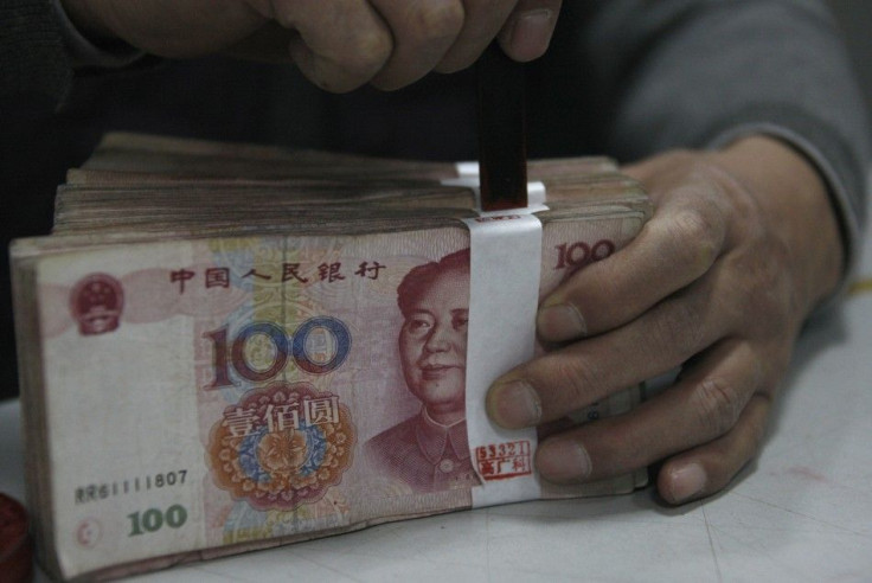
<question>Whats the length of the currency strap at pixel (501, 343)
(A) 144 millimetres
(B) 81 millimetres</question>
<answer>B</answer>
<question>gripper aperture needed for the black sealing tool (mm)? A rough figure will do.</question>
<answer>12 millimetres</answer>
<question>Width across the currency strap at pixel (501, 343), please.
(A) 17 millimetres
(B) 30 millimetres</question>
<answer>A</answer>
